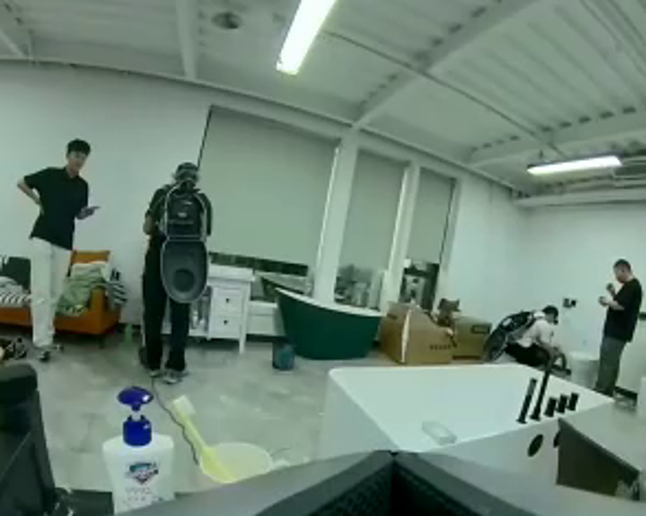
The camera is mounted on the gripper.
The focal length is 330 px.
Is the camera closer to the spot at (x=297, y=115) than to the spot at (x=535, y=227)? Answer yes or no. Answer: Yes.
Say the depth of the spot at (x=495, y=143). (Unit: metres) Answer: In camera coordinates, the spot at (x=495, y=143) has a depth of 3.7 m.
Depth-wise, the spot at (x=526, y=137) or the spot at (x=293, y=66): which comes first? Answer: In this photo, of the spot at (x=526, y=137) and the spot at (x=293, y=66), the one closer to the camera is the spot at (x=293, y=66).
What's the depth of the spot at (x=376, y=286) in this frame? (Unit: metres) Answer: The camera is separated from the spot at (x=376, y=286) by 4.2 m.
